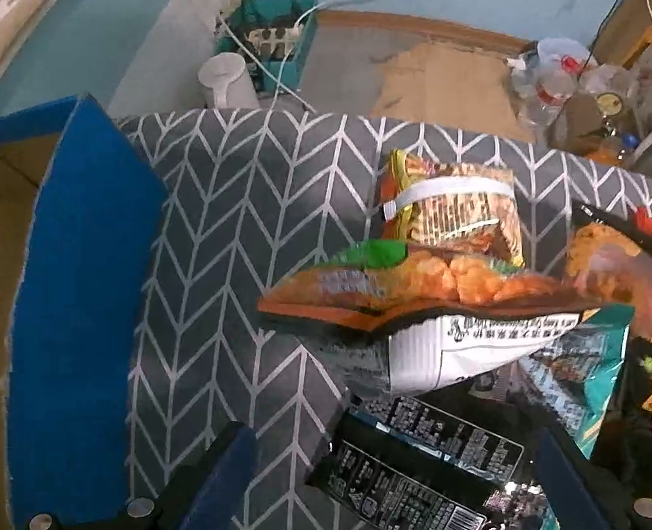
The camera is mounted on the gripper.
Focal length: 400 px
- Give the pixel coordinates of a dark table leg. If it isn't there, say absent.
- absent
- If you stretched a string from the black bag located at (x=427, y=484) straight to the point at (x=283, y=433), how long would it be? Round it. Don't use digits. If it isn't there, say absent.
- nine centimetres
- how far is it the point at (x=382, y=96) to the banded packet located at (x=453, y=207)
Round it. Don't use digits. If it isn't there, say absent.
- one hundred three centimetres
